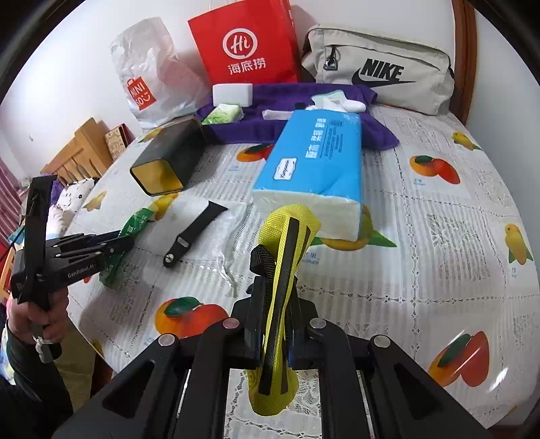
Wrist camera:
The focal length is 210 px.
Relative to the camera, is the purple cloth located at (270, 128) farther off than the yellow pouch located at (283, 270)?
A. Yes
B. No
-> A. Yes
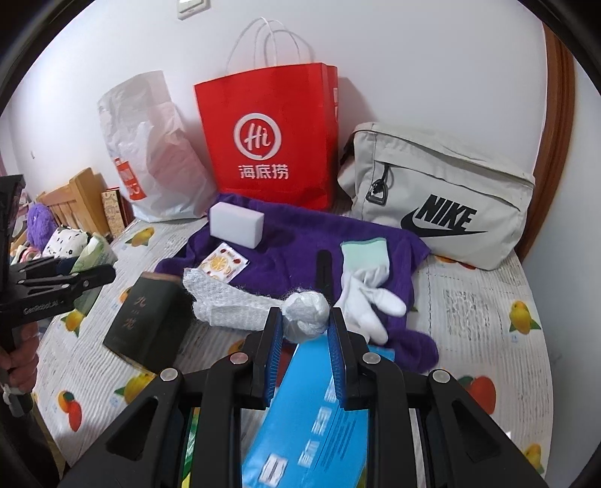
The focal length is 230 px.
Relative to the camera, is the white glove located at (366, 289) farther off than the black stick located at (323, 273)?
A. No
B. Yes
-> A. No
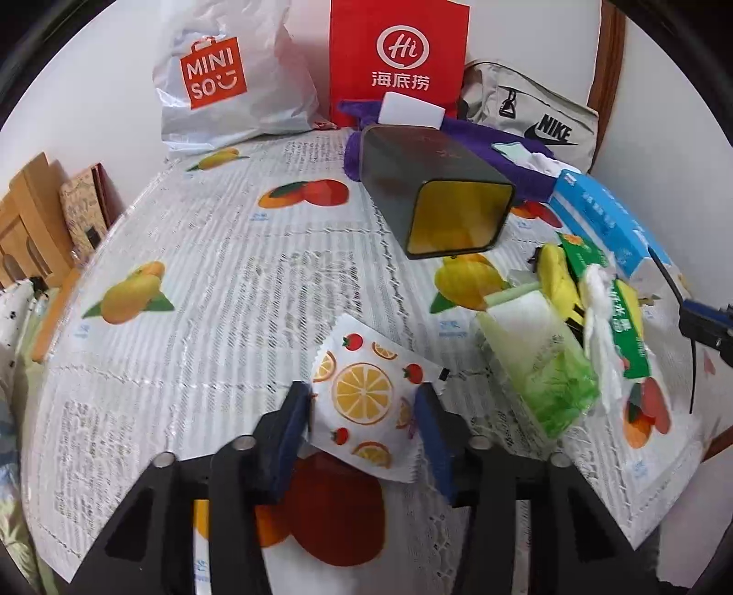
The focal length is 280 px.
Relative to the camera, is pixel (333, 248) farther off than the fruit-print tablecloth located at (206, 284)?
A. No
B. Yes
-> B. Yes
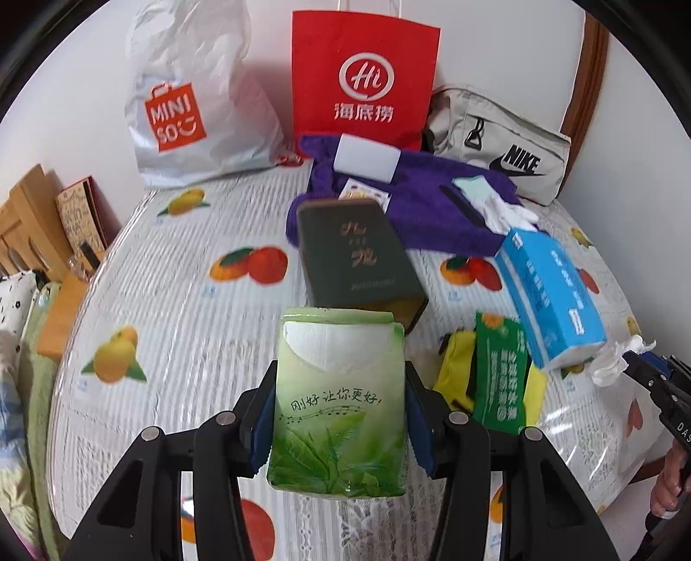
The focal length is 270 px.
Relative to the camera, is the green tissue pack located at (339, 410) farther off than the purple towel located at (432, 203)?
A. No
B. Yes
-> A. No
